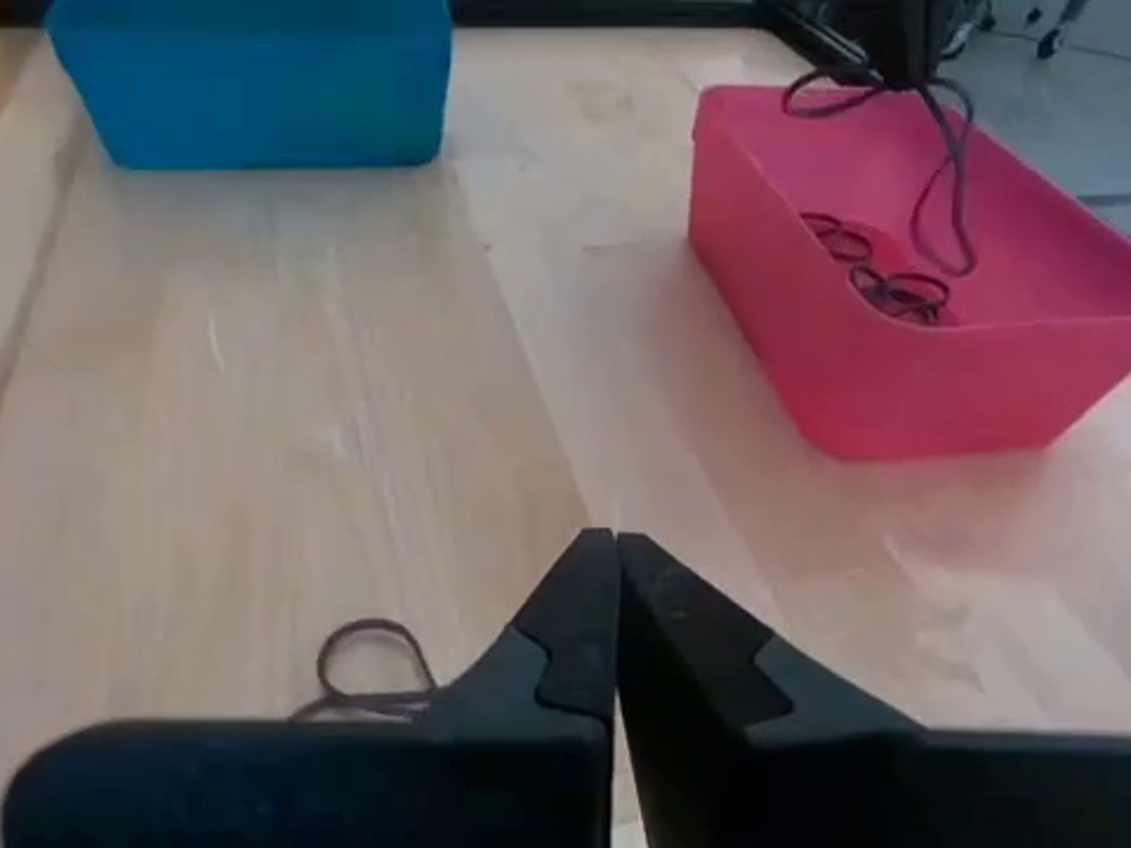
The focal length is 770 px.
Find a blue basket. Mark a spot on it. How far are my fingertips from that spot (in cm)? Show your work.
Where the fingertips would meet: pixel (624, 558), depth ≈ 10.9 cm
Blue basket: pixel (227, 83), depth ≈ 35.8 cm
Forward = object depth - fingertip depth = 35.8 - 10.9 = 24.9 cm
Right of the fingertips ≈ -16.3 cm
Down from the fingertips ≈ -18.2 cm
Total distance = √(forward² + right² + down²) = √(24.9² + (-16.3)² + (-18.2)²) = 34.9 cm
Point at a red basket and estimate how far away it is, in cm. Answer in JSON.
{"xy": [865, 385], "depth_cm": 25.4}
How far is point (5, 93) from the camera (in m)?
0.43
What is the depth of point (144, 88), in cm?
35.3
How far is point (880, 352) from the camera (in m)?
0.24
